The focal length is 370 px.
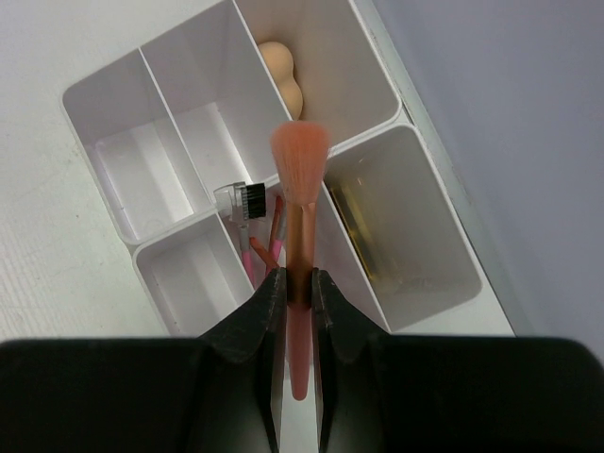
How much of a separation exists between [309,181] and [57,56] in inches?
9.80

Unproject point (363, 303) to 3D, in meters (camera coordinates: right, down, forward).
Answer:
(0.035, 0.042, 0.198)

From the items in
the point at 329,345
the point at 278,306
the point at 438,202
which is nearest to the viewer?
the point at 329,345

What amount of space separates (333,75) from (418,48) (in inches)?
7.35

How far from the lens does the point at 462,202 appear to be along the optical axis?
1.212 ft

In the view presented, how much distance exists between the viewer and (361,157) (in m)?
0.209

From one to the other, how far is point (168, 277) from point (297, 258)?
15.8 cm

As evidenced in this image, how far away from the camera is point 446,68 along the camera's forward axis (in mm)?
337

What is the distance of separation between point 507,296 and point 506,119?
176 millimetres

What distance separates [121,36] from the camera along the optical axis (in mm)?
280

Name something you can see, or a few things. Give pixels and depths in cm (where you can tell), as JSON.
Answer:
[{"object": "peach-pink brush", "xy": [300, 160], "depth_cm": 12.3}, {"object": "white compartment box", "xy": [105, 94], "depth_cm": 21.3}, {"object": "small black-bristled brush", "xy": [247, 200], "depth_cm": 18.5}, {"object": "peach sponge", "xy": [280, 79]}]

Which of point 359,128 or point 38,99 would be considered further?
point 38,99

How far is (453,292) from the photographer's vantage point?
0.192 metres

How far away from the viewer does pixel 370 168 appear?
220 mm

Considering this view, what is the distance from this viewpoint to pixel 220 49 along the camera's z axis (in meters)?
0.222

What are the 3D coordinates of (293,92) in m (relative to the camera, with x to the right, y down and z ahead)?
(-0.004, -0.086, 0.240)

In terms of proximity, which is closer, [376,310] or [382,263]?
[376,310]

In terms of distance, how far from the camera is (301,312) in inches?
5.29
